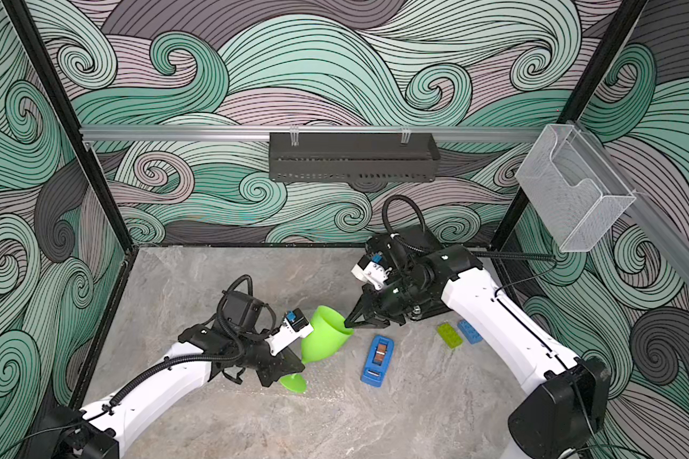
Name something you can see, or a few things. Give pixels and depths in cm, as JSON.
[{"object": "blue tape dispenser", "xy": [378, 358], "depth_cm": 93.6}]
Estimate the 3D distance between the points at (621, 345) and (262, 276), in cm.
86.6
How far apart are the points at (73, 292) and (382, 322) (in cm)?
77.5
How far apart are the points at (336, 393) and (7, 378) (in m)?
0.687
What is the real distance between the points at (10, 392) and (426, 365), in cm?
91.5
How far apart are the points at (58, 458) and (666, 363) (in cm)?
100.0
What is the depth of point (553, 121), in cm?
96.7
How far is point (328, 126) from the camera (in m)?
0.975
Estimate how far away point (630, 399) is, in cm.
79.1
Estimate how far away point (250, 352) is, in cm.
69.2
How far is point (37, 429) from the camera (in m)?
0.849
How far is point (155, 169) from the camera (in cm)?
107.2
